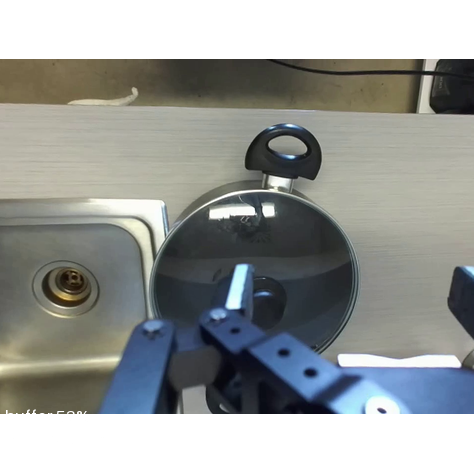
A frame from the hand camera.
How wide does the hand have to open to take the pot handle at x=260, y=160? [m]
Side to side, the width of the pot handle at x=260, y=160 is about 0.078m.
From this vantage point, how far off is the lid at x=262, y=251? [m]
Measured from the camera, the lid at x=262, y=251 is 0.441m away.
